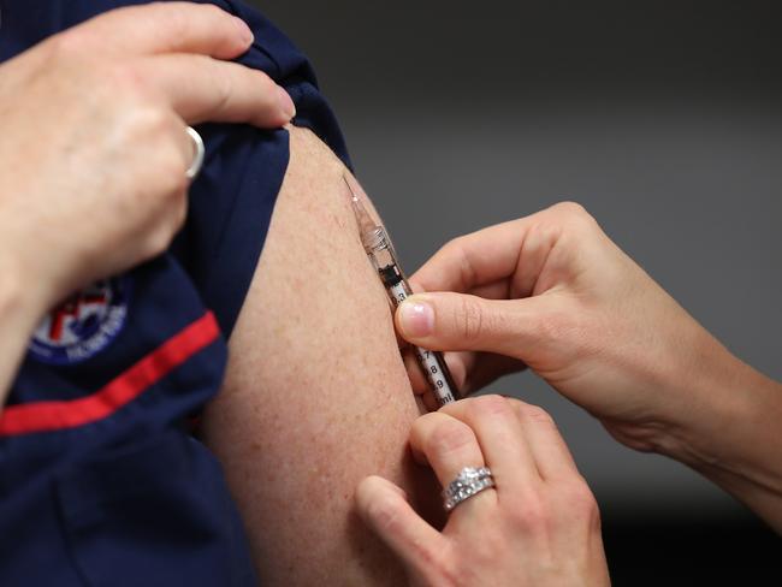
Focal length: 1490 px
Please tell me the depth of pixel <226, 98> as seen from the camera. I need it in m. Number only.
0.509
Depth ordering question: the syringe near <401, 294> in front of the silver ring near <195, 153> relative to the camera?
No
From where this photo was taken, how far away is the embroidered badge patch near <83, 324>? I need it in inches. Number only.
19.1
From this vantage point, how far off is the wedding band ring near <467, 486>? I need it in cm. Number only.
55.0
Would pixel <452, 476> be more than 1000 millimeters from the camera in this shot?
No
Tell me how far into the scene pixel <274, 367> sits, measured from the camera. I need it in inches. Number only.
20.9
